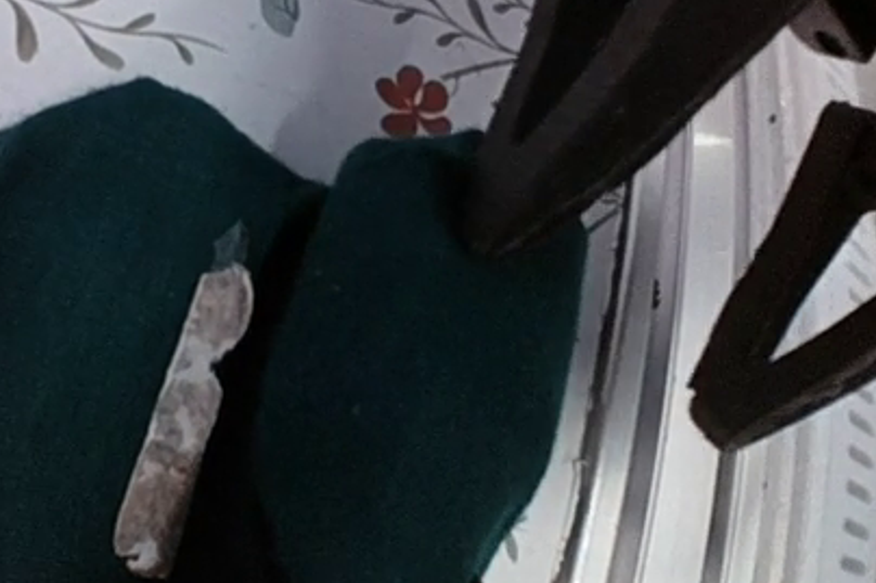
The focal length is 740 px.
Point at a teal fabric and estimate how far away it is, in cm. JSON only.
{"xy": [413, 384], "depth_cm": 8.4}
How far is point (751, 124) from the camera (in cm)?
21.3
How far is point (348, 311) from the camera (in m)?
0.091
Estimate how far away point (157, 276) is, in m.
0.099
